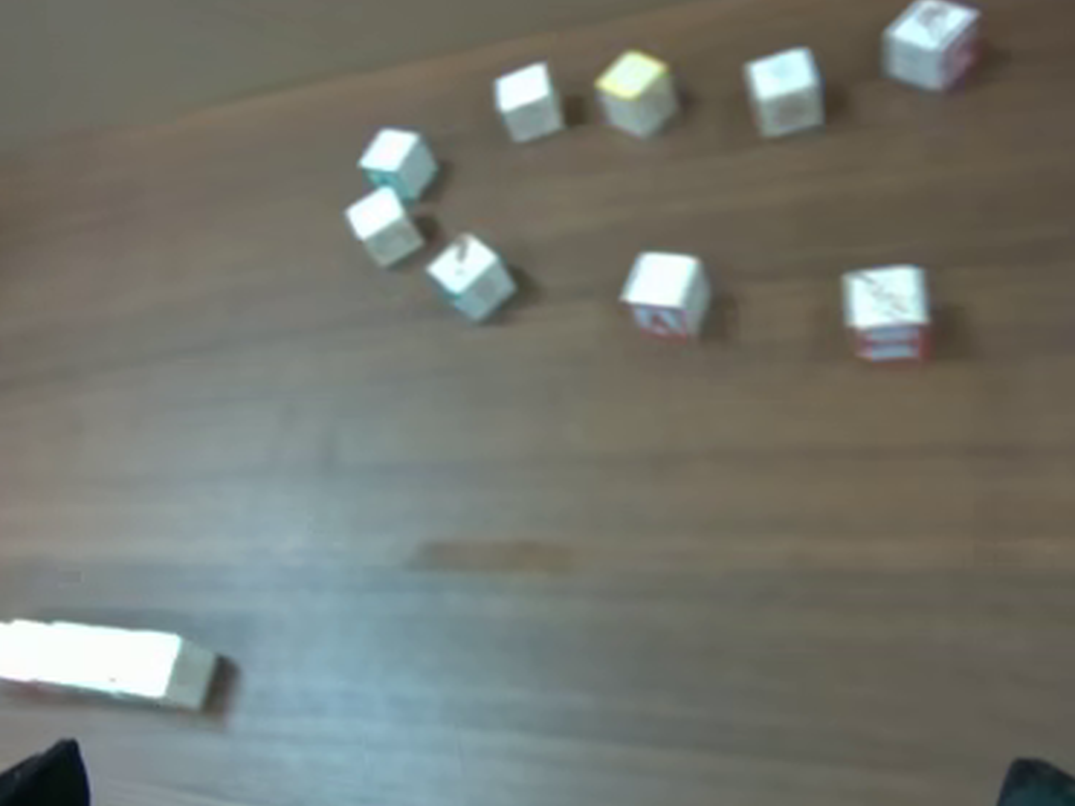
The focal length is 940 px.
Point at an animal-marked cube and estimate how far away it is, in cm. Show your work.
Location: (931, 42)
Opposite edges: (890, 29), (975, 58)
Size in pixels = √((975 − 890)² + (58 − 29)²) = 90 px
True size ≈ 4.7 cm
Distance = focal length × true size / size in pixels = 940 × 4.7 / 90 = 49.1 cm
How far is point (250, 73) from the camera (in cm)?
69.6
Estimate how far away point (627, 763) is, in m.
0.39
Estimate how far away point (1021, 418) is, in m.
0.40
